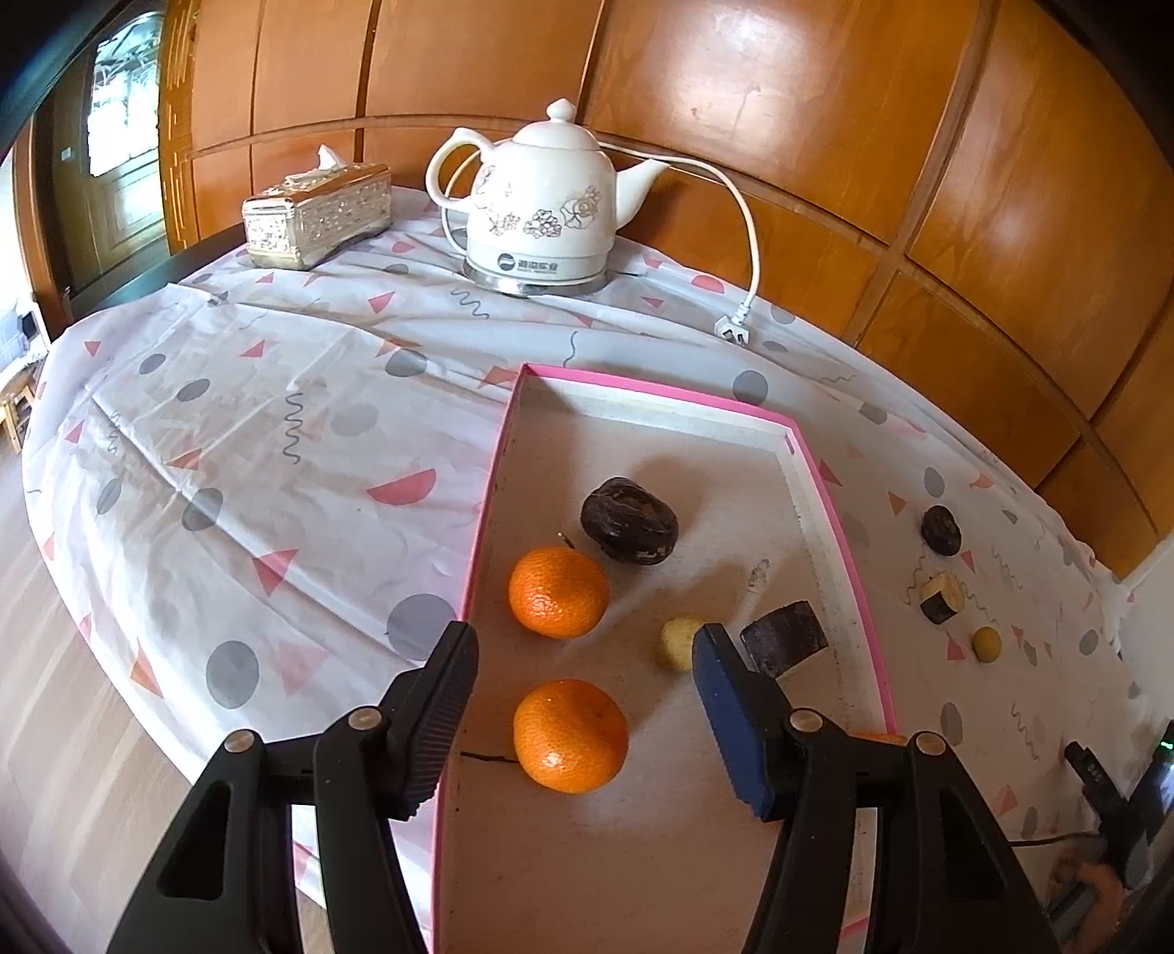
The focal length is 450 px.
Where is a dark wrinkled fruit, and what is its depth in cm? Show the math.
Pixel: (629, 520)
Endpoints: (587, 496), (671, 553)
Span in pixels = sqrt((671 - 587)^2 + (553 - 496)^2) = 102 px
Physical span ≈ 4.6 cm
Depth = focal length * physical span / span in pixels = 450 * 4.6 / 102 = 20.3 cm
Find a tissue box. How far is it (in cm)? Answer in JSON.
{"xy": [318, 216], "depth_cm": 35.6}
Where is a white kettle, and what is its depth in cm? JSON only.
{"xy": [545, 212], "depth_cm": 32.9}
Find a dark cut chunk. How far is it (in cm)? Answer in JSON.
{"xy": [784, 637], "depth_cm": 17.2}
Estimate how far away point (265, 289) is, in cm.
34.6
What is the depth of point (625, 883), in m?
0.125
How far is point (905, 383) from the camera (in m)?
0.430
